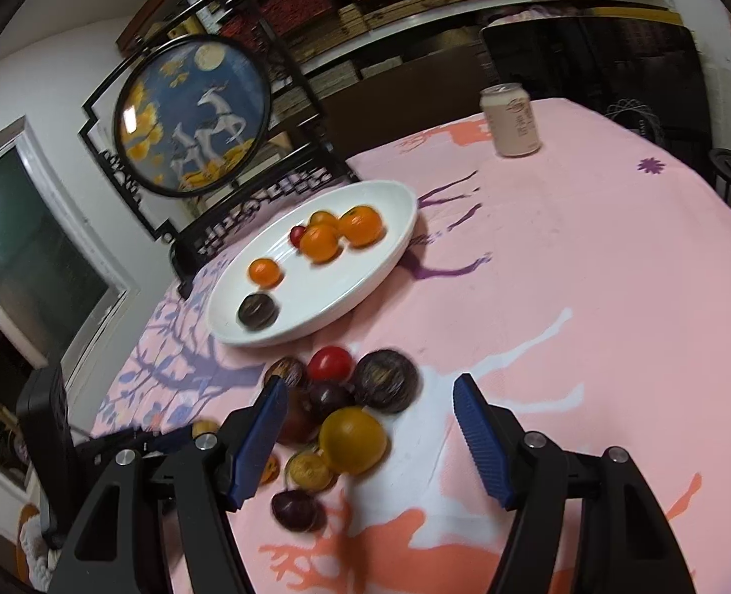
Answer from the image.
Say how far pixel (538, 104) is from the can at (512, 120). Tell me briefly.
Roughly 26.9 cm.
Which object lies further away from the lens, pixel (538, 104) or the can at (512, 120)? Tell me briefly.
pixel (538, 104)
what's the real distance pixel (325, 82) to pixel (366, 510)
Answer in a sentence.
They're about 132.8 cm apart.
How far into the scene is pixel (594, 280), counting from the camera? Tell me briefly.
16.4 cm or so.
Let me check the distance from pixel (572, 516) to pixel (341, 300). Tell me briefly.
Around 19.5 cm, point to point.
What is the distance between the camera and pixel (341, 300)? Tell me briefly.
Close to 21.7 cm.
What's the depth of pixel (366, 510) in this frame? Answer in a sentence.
Pixel (366, 510) sits about 13.6 cm away.
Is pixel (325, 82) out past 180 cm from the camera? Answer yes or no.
No
